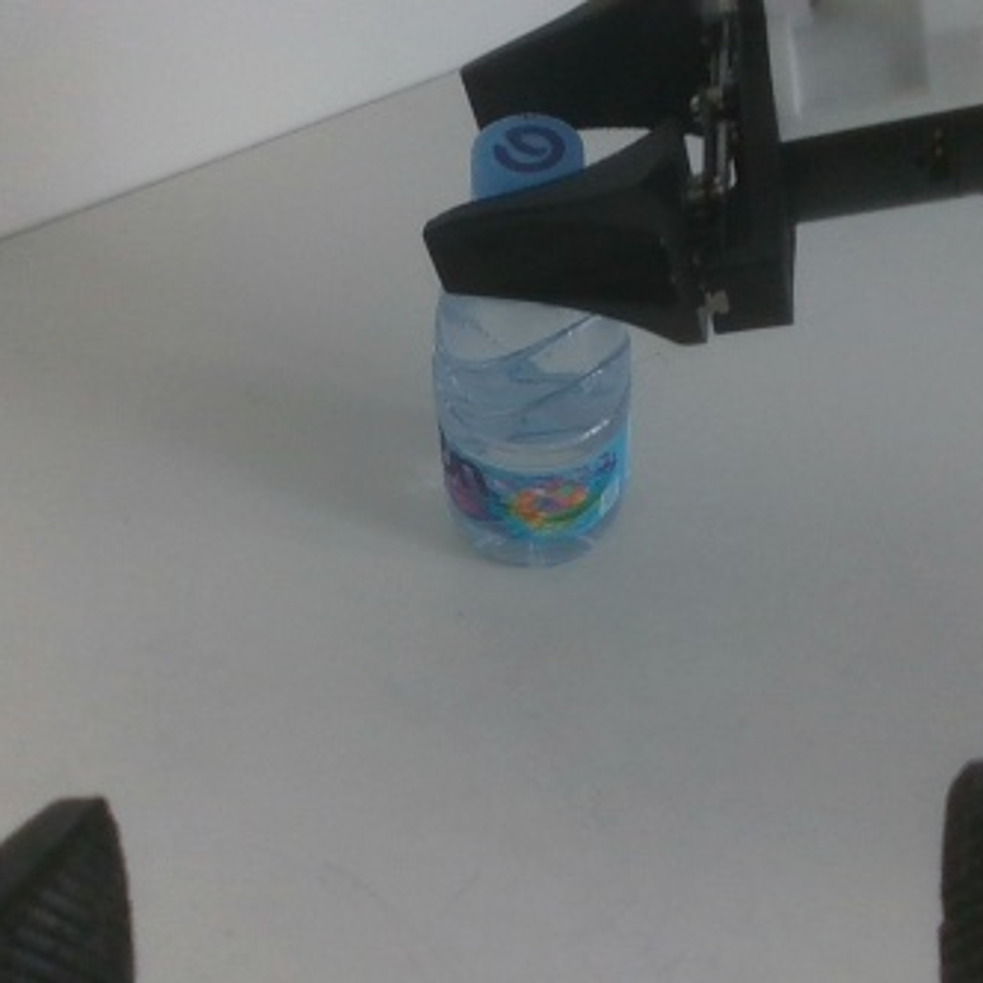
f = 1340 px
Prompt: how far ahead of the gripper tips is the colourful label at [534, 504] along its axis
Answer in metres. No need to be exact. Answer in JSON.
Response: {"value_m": 0.32}

